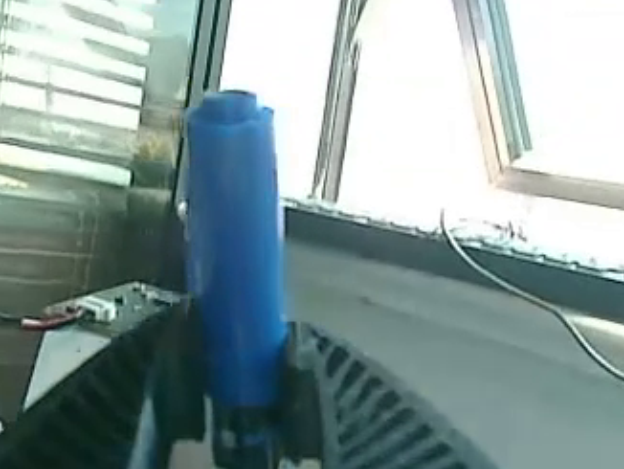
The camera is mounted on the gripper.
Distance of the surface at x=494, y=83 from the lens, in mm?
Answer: 944mm
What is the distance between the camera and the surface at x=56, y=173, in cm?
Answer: 73.6cm
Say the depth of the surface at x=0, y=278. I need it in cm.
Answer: 71.5cm
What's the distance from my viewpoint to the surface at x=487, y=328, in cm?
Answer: 52.2cm
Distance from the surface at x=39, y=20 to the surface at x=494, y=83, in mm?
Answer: 492mm
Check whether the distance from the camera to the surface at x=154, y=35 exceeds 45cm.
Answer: yes
